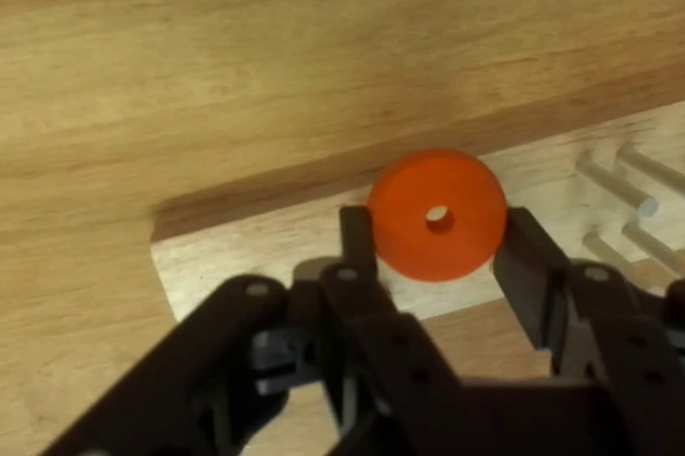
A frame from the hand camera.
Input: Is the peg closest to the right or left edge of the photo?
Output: right
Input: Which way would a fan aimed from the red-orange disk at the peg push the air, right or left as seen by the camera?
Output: right
